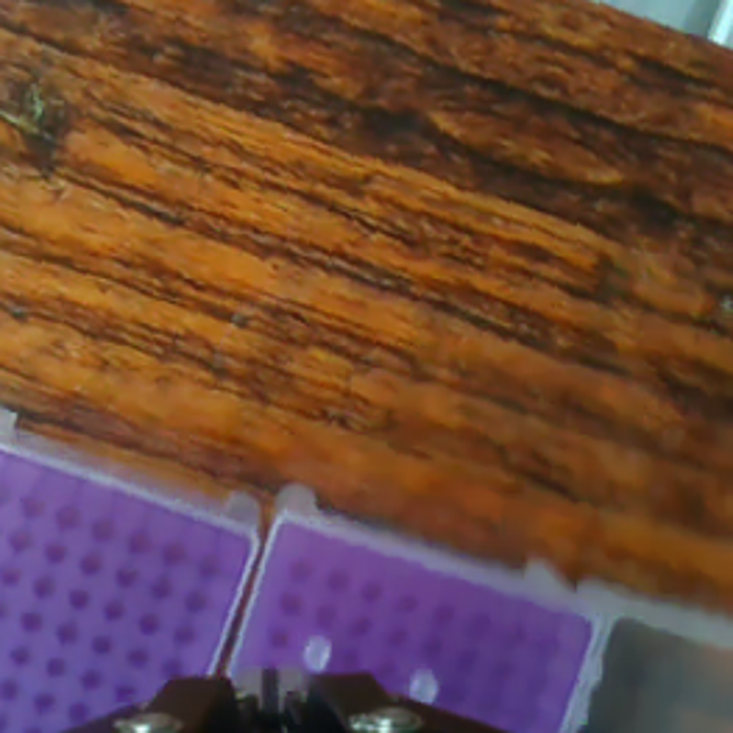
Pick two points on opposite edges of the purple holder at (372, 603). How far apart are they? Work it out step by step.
True span ≈ 8.5 cm
Edges: (255, 588), (583, 664)
Span in pixels = √((583 - 255)² + (664 - 588)²) = 337 px
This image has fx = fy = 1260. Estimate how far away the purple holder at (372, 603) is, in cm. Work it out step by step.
Distance from the camera = focal length · true span / span in pixels = 1260 · 8.5 / 337 = 31.8 cm
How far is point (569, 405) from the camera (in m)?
0.359
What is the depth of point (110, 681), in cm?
32.4
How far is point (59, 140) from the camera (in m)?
0.360
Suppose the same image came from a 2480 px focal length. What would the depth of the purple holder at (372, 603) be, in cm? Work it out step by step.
Distance from the camera = focal length · true span / span in pixels = 2480 · 8.5 / 337 = 62.6 cm
